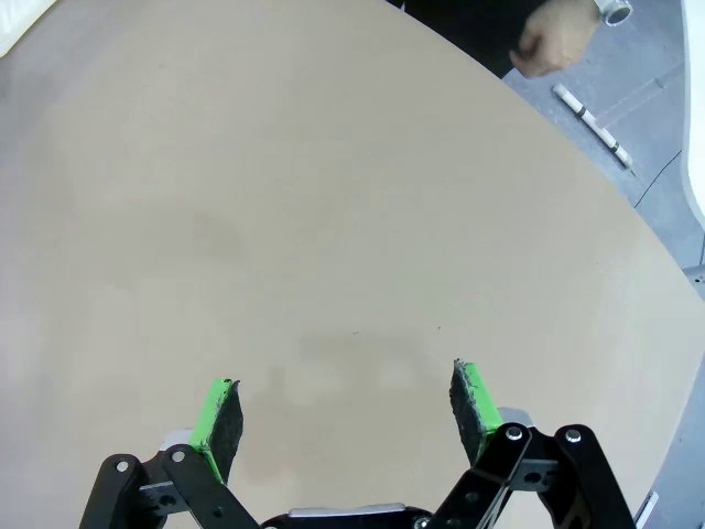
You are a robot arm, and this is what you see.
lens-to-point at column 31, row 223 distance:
8.8 inches
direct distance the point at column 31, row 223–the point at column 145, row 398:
6.2 inches
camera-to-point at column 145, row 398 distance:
8.9 inches
